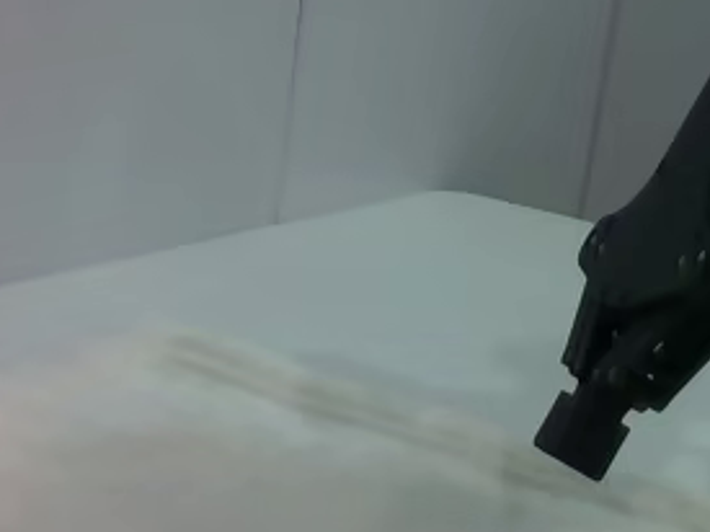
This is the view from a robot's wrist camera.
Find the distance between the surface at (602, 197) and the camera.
Maybe 1129 millimetres.

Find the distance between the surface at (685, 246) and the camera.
Maybe 394 millimetres.

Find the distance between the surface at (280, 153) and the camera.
Maybe 782 millimetres.

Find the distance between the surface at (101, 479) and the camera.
Maybe 463 millimetres.

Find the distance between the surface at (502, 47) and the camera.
Maybe 956 millimetres.

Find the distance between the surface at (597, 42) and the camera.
Maybe 1068 millimetres.

